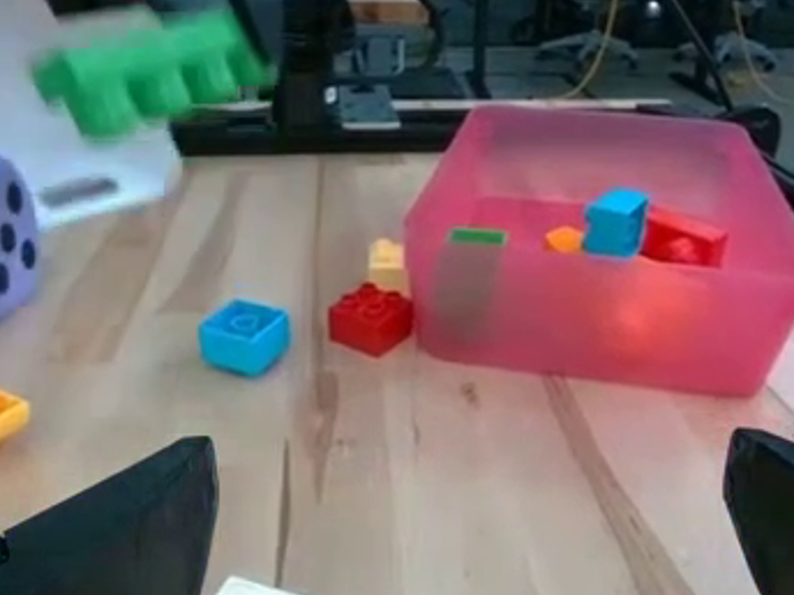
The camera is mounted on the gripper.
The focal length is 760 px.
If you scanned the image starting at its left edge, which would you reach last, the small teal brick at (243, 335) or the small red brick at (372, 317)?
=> the small red brick
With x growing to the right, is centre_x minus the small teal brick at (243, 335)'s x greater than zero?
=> yes
